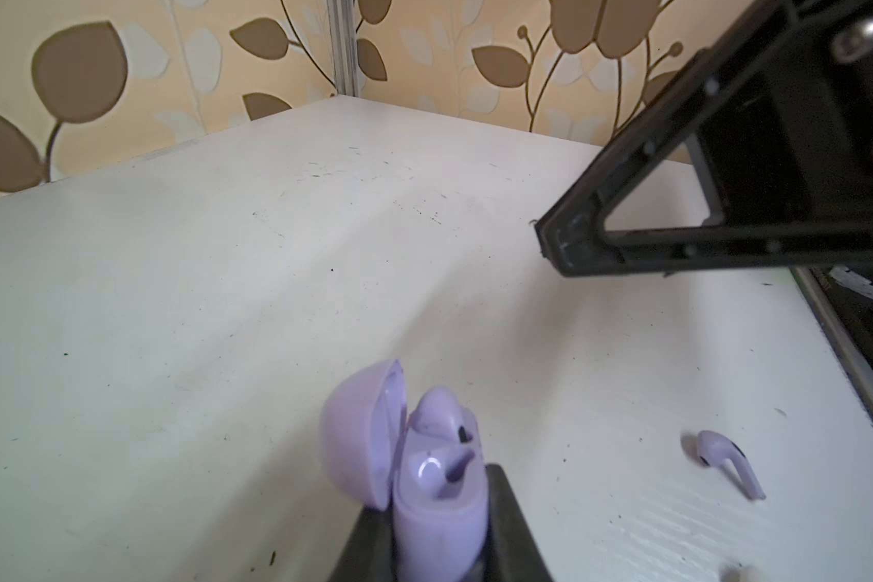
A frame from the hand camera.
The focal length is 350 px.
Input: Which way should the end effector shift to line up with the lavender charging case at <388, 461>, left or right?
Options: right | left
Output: left
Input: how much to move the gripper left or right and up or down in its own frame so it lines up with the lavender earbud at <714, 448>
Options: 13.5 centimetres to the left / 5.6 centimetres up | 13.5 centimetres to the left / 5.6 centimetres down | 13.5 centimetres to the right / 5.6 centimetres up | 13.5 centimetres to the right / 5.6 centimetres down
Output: 13.5 centimetres to the right / 5.6 centimetres down
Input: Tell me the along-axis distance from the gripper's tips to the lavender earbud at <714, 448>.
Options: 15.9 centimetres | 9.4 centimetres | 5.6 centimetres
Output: 5.6 centimetres
